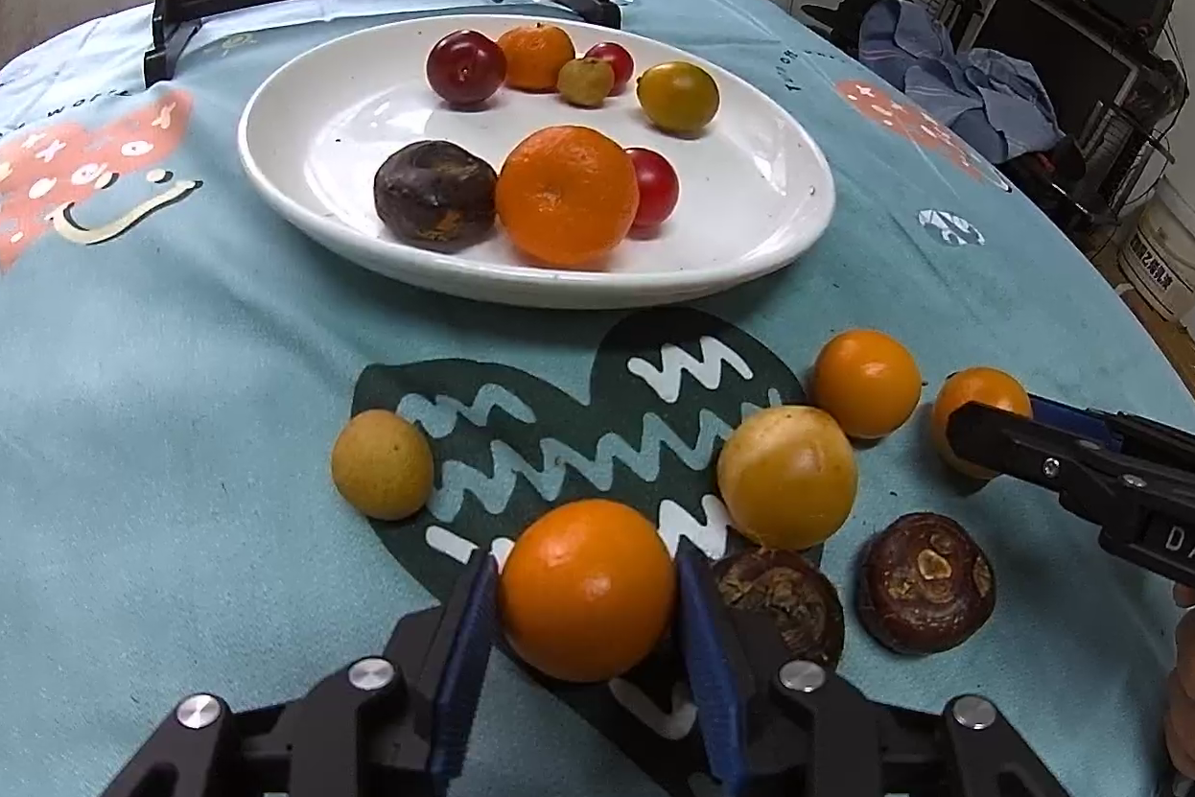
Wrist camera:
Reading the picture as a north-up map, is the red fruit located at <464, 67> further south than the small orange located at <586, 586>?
no

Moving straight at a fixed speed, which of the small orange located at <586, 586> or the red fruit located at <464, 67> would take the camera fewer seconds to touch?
the small orange

